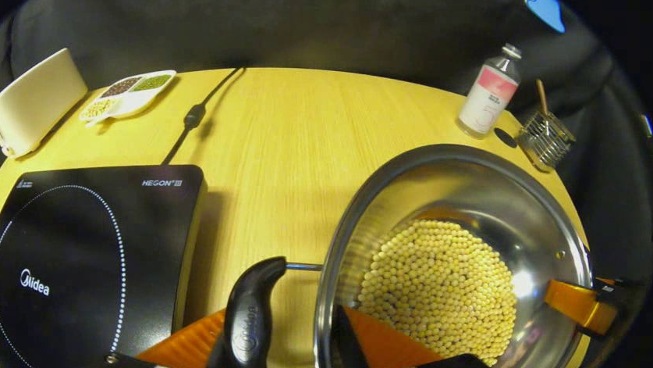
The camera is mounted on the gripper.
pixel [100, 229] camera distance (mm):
116
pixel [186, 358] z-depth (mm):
66
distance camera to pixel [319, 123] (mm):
297
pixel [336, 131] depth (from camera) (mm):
290
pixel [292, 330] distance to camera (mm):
148
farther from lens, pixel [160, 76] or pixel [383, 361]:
pixel [160, 76]
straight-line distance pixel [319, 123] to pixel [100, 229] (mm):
260
